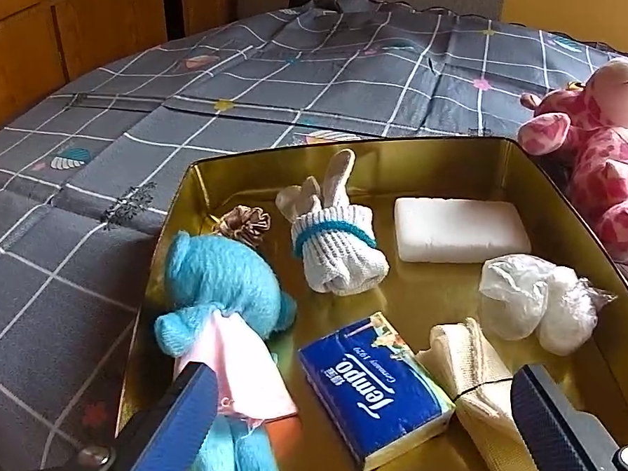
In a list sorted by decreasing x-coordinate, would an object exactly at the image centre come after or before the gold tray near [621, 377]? after
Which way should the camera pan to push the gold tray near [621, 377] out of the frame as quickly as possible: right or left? left
